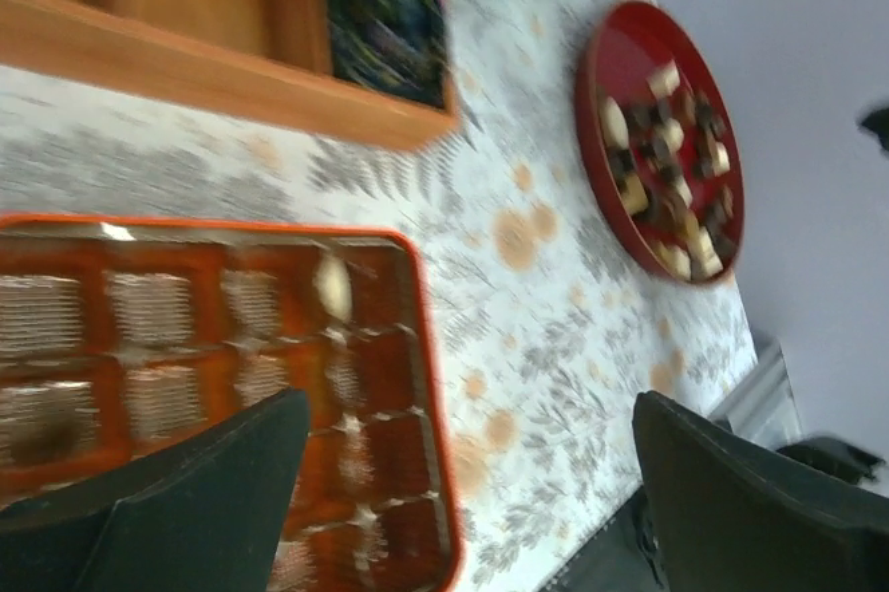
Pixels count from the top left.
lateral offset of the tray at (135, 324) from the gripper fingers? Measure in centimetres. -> 14.6 to the left
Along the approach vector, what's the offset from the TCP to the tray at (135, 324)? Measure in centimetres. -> 7.7
